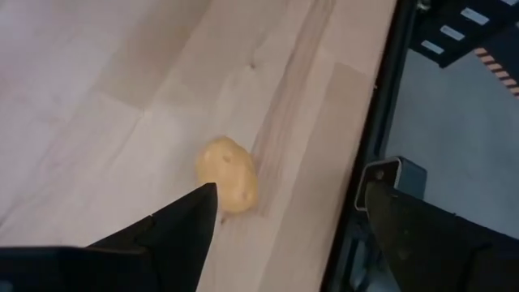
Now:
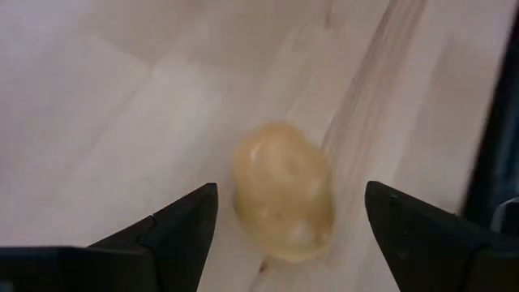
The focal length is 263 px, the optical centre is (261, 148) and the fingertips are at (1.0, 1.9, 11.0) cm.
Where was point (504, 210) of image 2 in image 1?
[364, 172]
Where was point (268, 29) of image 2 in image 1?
[213, 74]
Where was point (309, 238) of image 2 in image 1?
[241, 197]
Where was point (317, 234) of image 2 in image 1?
[245, 193]
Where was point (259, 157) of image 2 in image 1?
[208, 158]
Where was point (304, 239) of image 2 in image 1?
[238, 197]
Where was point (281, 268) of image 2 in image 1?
[233, 220]
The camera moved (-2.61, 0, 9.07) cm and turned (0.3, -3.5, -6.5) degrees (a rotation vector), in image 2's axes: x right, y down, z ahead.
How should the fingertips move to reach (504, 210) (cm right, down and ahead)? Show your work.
Same point in image 1: (364, 172)
Lens distortion: small
Without the rotation = (364, 172) rotated by (-0.3, 3.5, 6.5) degrees = (379, 187)
Parallax in x = 379 − 504 = -125 px
Pixels from centre = 379 − 261 = 118 px
Depth = (focal length × move right − pixels from centre × move ahead) ÷ parallax = (263 × (-2.61) − 118 × 9.07) ÷ (-125) = (-686.43 − 1070.26) ÷ (-125) = -1756.69 ÷ (-125) = 14.1 cm
Right of the camera ≈ 13.2 cm
Down from the camera ≈ 3.4 cm
Offset = (right, down, depth) − fingertips = (13.2, 3.4, 14.1) − (1.0, 1.9, 11.0) = (12.2, 1.5, 3.1) cm
If I closed now, would that point be between the fingertips? no
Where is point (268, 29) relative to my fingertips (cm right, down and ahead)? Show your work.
Same point in image 1: (213, 74)
Lens distortion: small
Without the rotation = (213, 74) rotated by (-0.3, 3.5, 6.5) degrees = (238, 72)
Parallax in y = 72 − 29 = 43 px
Pixels from centre = 72 − 148 = -76 px
Depth = (focal length × move down − pixels from centre × move ahead) ÷ parallax = (263 × 0 − (-76) × 9.07) ÷ 43 = (0 − (-689.32)) ÷ 43 = 689.32 ÷ 43 = 16.0 cm
Right of the camera = (x − centre x) × depth ÷ focal length = (268 − 261) × 16.0 ÷ 263 = 0.4 cm
Down from the camera = (y − centre y) × depth ÷ focal length = (29 − 148) × 16.0 ÷ 263 = -7.2 cm
Offset = (right, down, depth) − fingertips = (0.4, -7.2, 16.0) − (1.0, 1.9, 11.0) = (-0.6, -9.1, 5.0) cm
If I closed now, would that point be between the fingertips? no
